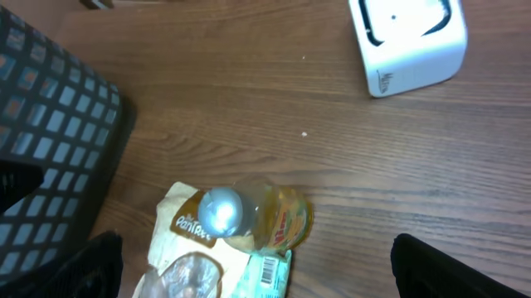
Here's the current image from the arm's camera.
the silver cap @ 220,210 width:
0.028 metres
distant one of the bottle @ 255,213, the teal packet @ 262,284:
The teal packet
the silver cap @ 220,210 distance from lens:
0.157 metres
